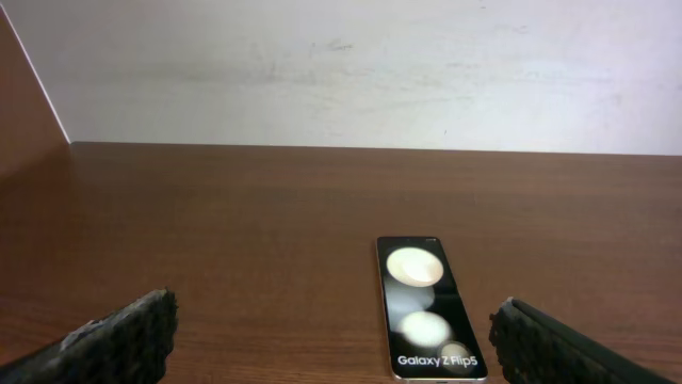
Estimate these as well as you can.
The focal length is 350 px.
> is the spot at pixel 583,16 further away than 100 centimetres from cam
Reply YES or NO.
NO
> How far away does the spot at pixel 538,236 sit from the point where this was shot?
39.6 centimetres
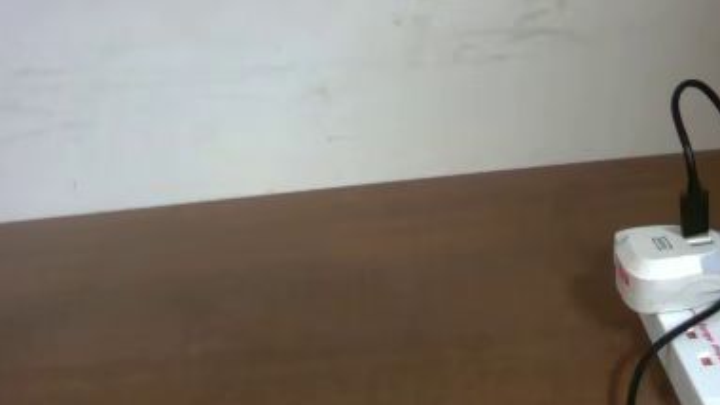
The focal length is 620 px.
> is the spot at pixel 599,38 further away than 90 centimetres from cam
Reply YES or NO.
NO
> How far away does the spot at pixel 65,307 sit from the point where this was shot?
51.2 centimetres
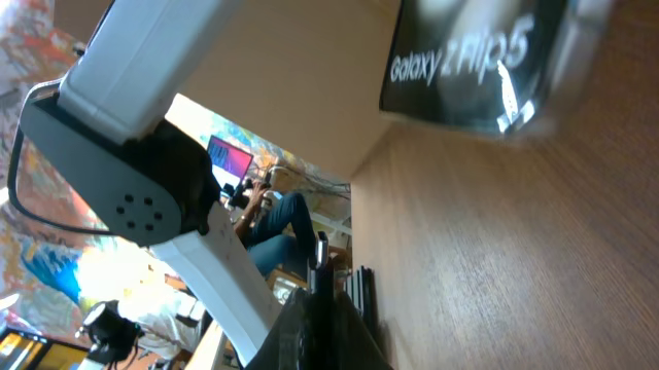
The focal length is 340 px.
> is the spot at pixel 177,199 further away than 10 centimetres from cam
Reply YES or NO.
YES
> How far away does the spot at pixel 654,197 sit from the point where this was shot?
24.9 centimetres
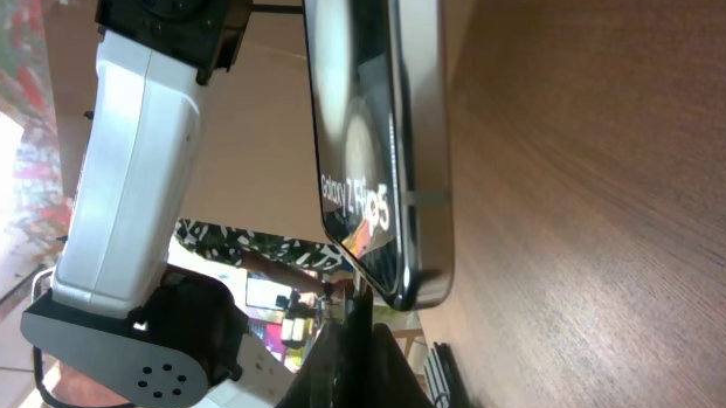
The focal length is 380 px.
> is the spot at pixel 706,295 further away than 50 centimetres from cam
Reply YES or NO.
NO
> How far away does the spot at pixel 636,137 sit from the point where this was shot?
30.5 centimetres
